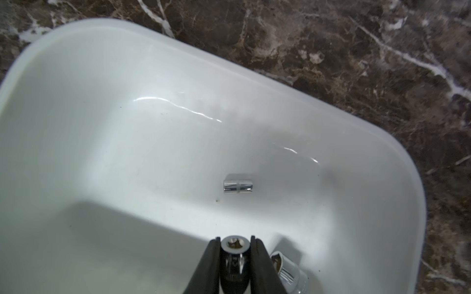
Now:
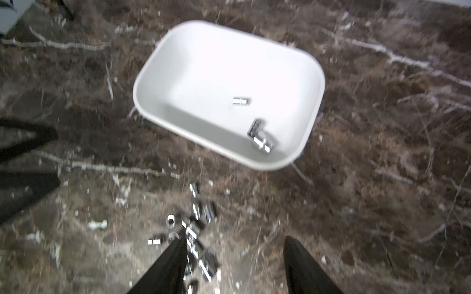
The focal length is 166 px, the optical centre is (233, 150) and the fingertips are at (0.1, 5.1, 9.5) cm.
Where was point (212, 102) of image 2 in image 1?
[182, 188]
